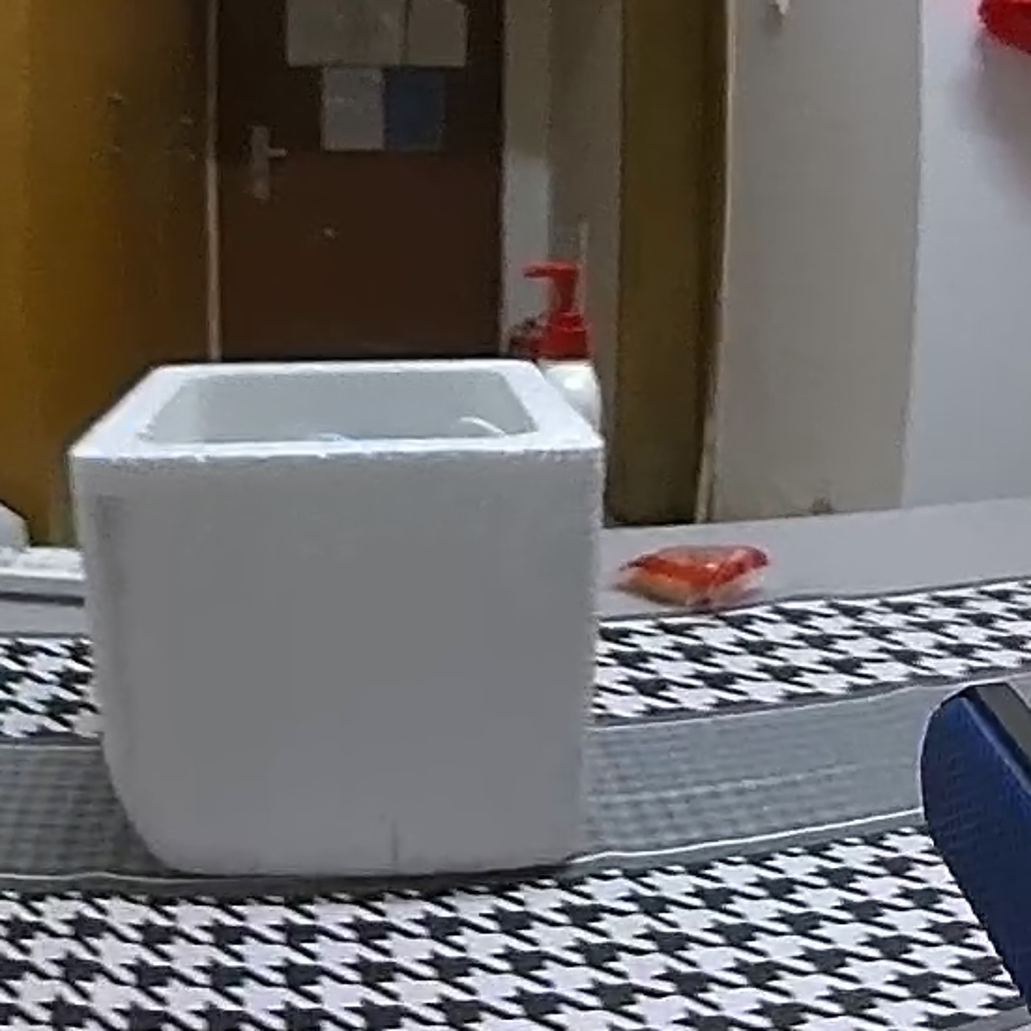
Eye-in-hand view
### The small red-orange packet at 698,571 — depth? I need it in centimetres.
65.7 cm

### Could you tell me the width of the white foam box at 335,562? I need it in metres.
0.168 m

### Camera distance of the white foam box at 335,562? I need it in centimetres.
36.8 cm

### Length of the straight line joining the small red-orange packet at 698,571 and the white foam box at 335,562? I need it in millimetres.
348 mm

